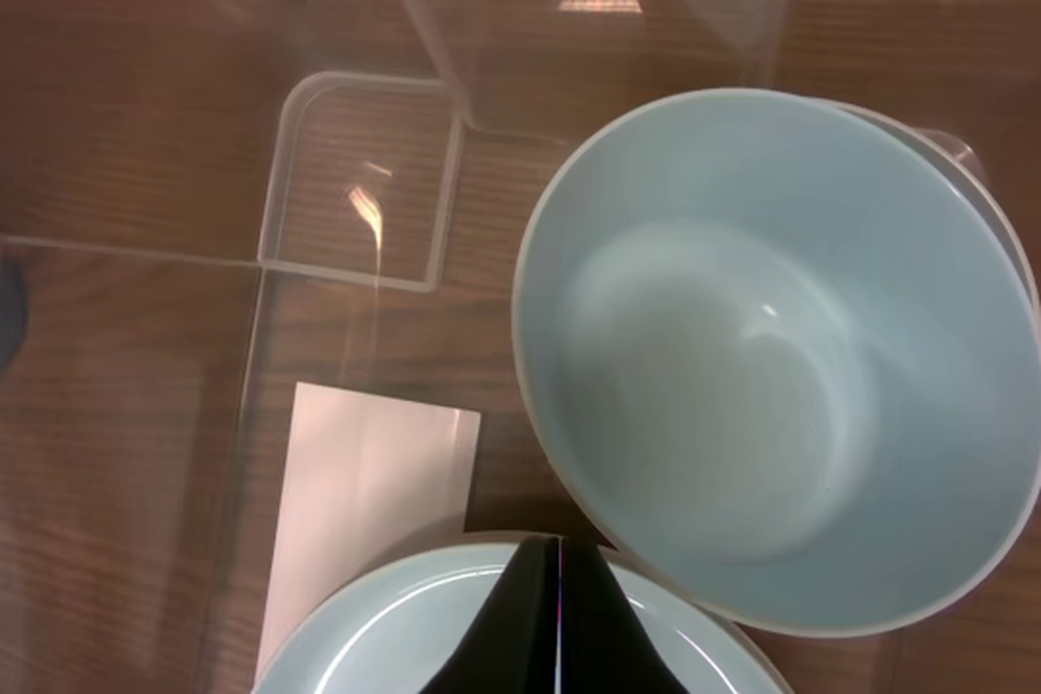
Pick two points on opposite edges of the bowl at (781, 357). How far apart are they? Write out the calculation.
True size ≈ 11.3 cm
Edges: (609, 535), (955, 189)
Apparent size = √((955 - 609)² + (535 - 189)²) = 489 px
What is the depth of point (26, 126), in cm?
27.0
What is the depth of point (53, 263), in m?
0.265
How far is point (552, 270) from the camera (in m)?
0.156
